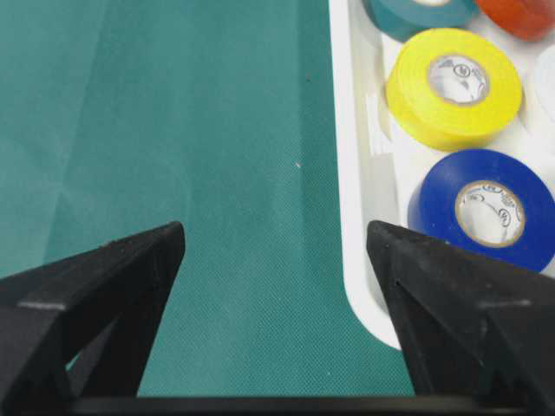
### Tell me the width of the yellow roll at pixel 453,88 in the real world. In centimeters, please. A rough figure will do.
Approximately 7 cm

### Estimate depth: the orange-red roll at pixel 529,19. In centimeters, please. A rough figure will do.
Approximately 34 cm

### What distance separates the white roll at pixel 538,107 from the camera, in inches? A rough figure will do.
Approximately 13 in

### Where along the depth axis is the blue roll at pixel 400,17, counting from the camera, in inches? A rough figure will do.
Approximately 13 in

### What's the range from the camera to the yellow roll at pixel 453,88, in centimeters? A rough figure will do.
Approximately 34 cm

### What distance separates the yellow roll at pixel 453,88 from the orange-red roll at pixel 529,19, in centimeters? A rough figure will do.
Approximately 6 cm

